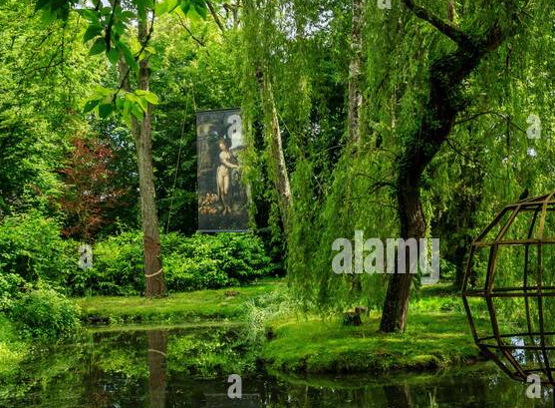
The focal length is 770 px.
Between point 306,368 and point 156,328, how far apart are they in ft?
23.5

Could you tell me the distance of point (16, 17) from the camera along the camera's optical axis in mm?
22555

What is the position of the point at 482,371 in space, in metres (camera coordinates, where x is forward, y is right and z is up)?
(10.27, 2.83, -2.30)

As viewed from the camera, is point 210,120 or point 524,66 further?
point 210,120

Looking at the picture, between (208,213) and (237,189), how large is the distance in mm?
1279

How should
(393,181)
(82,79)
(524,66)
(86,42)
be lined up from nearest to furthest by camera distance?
(86,42) → (524,66) → (393,181) → (82,79)

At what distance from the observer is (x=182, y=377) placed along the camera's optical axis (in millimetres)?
11179

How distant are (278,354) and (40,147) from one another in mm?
14246

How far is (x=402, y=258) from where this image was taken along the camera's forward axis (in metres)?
10.9

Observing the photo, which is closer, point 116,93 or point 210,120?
point 116,93

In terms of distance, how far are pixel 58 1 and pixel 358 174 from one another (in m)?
7.69

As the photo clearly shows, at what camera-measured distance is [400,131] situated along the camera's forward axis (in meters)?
10.5

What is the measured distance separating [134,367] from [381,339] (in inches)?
154

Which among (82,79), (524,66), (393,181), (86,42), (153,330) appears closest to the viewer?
(86,42)

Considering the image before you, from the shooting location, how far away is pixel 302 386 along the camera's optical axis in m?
10.1

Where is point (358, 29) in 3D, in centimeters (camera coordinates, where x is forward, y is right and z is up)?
(1032, 108, 223)

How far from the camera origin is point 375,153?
10.8m

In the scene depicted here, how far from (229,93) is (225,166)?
11.8ft

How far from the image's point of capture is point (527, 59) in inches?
345

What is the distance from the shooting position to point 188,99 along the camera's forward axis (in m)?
28.3

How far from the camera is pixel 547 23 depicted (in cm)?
648

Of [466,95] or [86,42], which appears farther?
[466,95]

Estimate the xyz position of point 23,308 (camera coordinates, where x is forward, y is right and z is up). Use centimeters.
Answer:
(1524, -473, -202)
